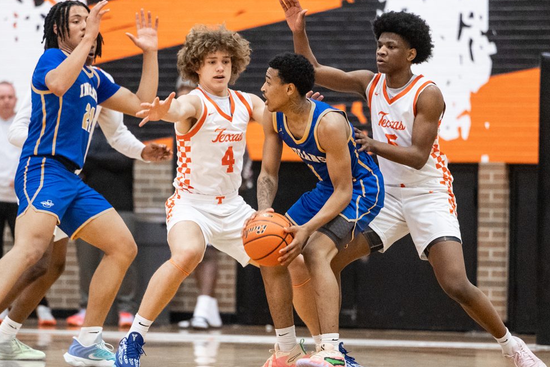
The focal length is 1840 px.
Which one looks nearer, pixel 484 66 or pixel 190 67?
pixel 190 67

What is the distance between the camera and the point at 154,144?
39.3 feet

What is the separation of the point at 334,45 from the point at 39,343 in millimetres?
6478

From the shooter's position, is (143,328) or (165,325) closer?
(143,328)

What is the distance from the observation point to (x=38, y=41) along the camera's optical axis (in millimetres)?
20695

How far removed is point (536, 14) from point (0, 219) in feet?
19.4

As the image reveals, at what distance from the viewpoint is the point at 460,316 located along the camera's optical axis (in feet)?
63.7

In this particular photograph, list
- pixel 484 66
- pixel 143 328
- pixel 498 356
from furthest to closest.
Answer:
pixel 484 66, pixel 498 356, pixel 143 328

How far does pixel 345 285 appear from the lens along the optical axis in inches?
775

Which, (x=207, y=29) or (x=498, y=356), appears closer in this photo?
(x=207, y=29)

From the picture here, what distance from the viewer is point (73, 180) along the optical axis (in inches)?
437

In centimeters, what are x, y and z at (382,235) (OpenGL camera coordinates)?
(65, -31, -1119)

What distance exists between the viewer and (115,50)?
67.3ft

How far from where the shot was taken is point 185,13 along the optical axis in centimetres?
2031

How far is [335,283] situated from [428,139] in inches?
46.0

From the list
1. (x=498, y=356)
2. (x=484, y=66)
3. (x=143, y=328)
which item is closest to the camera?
(x=143, y=328)

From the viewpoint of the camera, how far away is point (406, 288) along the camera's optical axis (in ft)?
64.2

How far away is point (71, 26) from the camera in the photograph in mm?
11349

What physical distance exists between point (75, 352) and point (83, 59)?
1.87m

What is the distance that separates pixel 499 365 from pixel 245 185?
6.26 m

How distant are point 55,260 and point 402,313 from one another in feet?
26.2

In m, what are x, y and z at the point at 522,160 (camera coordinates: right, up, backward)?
(2.55, 0.24, -19.03)

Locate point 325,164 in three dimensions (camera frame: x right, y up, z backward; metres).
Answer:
(0.30, 0.11, -10.82)
